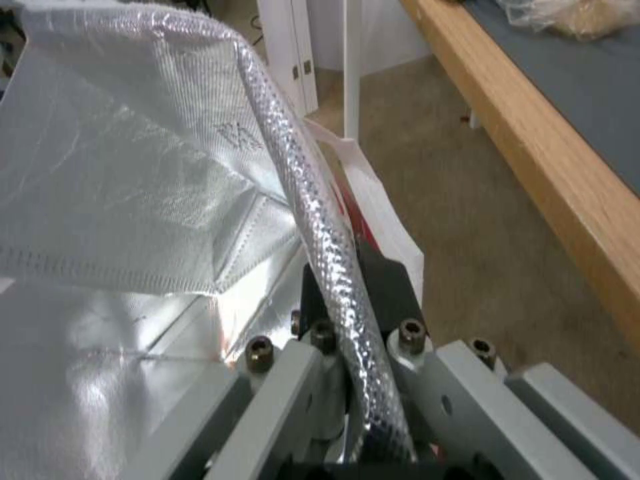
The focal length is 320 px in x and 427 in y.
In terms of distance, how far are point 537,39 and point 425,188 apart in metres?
0.92

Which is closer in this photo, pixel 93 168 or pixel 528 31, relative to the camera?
pixel 93 168

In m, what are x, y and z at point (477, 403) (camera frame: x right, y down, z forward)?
(0.034, 0.026, 0.069)

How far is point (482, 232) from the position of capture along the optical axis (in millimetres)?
1052

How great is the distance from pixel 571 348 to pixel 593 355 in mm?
49

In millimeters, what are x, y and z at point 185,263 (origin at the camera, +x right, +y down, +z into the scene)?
(-103, 12, 250)

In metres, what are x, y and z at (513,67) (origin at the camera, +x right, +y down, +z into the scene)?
(0.164, -0.111, 0.269)

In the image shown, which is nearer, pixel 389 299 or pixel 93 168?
pixel 389 299

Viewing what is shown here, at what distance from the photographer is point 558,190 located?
0.679ft

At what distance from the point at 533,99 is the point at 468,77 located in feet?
0.17

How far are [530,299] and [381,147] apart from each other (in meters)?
0.67

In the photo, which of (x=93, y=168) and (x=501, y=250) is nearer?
(x=93, y=168)

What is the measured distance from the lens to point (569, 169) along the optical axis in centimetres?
21.2

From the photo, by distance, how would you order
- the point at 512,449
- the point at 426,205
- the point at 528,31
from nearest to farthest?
the point at 512,449, the point at 528,31, the point at 426,205

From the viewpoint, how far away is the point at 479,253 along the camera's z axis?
1.02 metres

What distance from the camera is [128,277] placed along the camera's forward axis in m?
0.24

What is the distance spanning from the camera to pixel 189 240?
0.808 ft

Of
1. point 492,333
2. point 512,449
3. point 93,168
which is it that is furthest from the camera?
point 492,333

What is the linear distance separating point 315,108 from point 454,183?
2.202 ft

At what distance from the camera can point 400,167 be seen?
4.063 ft

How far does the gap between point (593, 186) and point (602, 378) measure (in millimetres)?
855

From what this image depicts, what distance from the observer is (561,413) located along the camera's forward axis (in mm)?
68

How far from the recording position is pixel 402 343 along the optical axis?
0.311 feet
